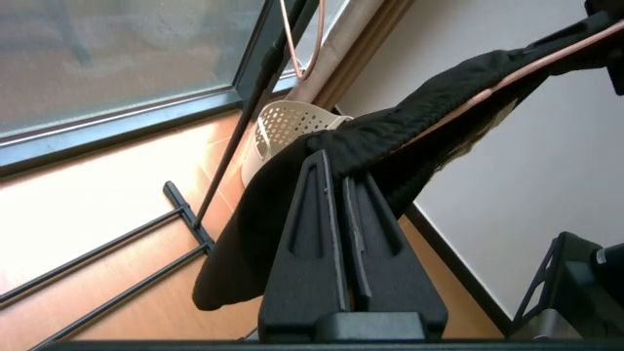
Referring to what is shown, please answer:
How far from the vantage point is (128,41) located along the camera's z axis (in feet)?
3.112

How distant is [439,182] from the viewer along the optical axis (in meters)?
1.528

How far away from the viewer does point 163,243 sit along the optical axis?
1.080 m

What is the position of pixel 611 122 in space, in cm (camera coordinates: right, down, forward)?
(99.2, -17.5, 103.3)

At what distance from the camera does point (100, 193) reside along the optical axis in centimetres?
107.8

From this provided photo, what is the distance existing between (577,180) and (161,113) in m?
1.619

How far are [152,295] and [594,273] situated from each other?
1073 millimetres

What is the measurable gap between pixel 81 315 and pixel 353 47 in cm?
126.9

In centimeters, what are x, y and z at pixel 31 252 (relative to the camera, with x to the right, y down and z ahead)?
(-80.9, 22.2, 90.9)

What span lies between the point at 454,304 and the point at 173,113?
1565mm

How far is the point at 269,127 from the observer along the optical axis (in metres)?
1.379

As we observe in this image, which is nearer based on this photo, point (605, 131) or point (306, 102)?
point (605, 131)

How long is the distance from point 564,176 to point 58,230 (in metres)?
1.750

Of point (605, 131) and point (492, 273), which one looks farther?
point (492, 273)

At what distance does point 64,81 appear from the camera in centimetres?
94.0

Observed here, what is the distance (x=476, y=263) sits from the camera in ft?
5.084

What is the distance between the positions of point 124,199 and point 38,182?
25.3cm

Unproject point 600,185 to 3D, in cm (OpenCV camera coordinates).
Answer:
(103.2, 3.6, 111.6)

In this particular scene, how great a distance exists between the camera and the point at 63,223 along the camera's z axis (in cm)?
98.1

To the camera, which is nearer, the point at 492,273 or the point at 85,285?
the point at 85,285

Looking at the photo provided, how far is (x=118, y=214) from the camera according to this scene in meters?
1.067
